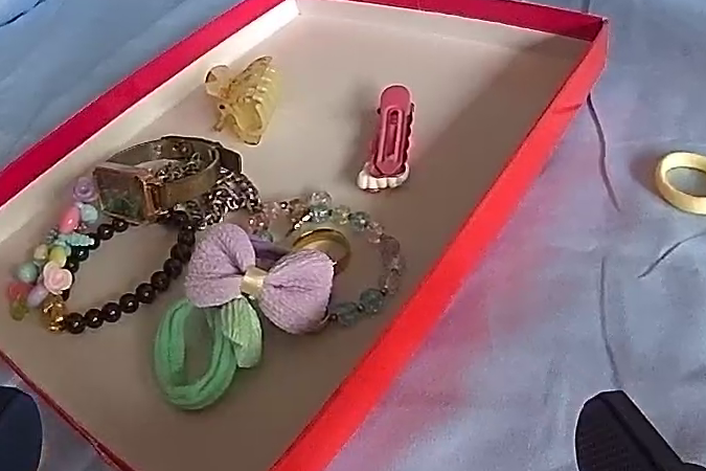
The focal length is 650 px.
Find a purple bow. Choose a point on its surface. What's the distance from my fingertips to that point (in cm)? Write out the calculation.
Where the fingertips would meet: at (309, 383), depth: about 12.9 cm
Purple bow: at (293, 293), depth: about 20.1 cm
Ahead = object depth - fingertip depth = 20.1 - 12.9 = 7.2 cm
Right of the fingertips: about -0.5 cm
Down from the fingertips: about -0.9 cm
Distance = sqrt(ahead^2 + right^2 + down^2) = sqrt(7.2^2 + (-0.5)^2 + (-0.9)^2) = 7.3 cm
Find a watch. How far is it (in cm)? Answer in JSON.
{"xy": [142, 184], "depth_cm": 25.7}
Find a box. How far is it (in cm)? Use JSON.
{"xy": [497, 75], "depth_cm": 31.2}
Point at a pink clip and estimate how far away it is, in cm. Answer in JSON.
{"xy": [386, 165], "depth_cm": 26.0}
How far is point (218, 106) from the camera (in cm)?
31.8
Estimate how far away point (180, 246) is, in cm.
25.5
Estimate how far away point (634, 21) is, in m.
0.329
